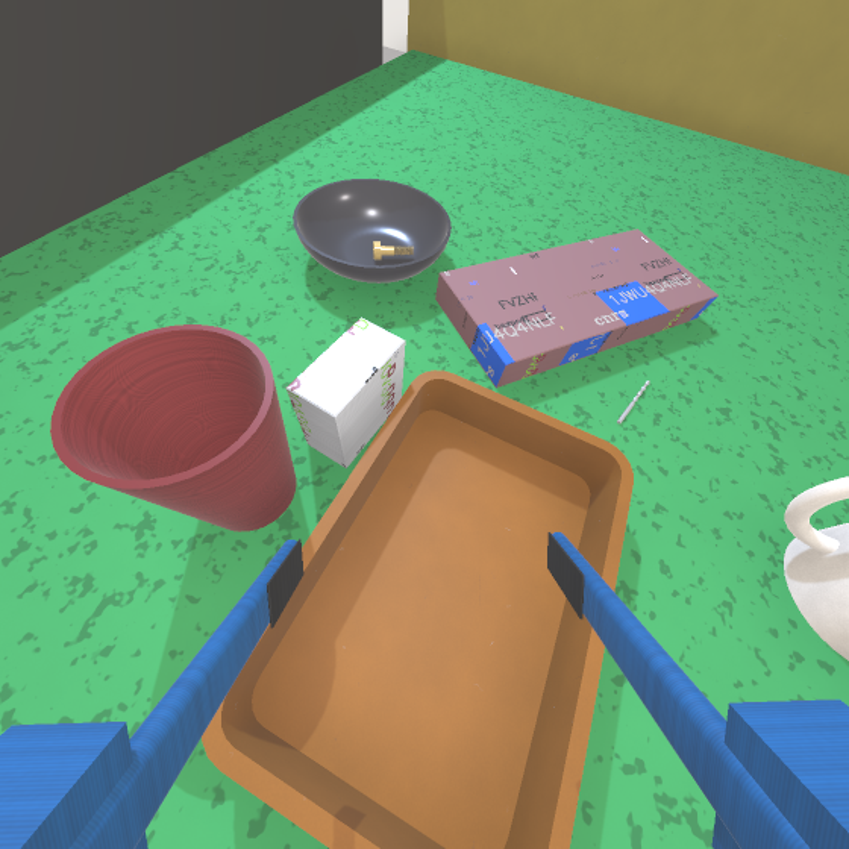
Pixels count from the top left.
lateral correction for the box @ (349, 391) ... 3.8 cm to the left
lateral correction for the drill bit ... 16.3 cm to the right
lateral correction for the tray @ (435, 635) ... 0.6 cm to the right
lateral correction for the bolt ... 2.9 cm to the left
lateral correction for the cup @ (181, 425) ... 12.3 cm to the left
